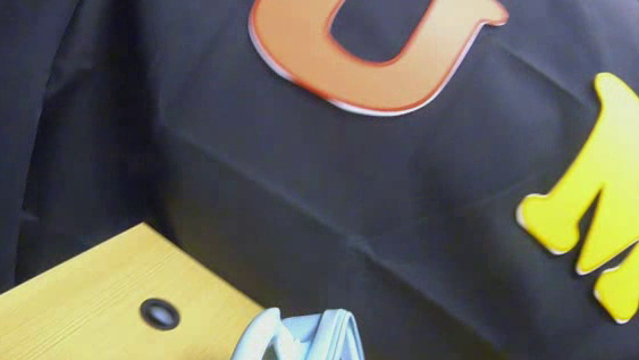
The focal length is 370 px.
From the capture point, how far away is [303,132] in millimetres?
468

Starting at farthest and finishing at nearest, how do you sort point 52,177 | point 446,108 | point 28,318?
point 52,177, point 446,108, point 28,318

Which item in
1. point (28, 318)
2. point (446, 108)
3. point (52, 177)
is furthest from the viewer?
point (52, 177)

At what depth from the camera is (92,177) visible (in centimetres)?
54.7

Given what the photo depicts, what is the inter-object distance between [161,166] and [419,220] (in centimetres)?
37.9

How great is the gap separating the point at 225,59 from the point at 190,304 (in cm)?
38.7

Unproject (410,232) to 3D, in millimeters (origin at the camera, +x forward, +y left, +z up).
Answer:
(460, -120, -73)

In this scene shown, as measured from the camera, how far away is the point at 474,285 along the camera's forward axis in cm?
44.9

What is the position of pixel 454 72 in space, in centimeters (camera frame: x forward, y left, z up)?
(42.7, -17.7, 15.8)

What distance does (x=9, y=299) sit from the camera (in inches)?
10.40

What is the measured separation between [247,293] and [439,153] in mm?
362

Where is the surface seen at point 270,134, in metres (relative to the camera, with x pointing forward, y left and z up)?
(0.473, 0.062, 0.068)

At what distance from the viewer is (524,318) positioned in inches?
17.34

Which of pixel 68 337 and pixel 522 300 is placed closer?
pixel 68 337

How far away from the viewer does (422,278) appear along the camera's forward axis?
1.518 feet

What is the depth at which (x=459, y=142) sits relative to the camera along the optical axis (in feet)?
1.429

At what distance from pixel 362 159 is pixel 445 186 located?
4.42 inches

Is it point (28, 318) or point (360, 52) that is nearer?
point (28, 318)

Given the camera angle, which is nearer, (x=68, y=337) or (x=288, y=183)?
(x=68, y=337)

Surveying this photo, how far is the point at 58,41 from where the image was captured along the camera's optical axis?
423 mm

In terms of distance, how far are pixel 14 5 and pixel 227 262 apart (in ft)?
1.871

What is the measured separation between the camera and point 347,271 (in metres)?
0.483
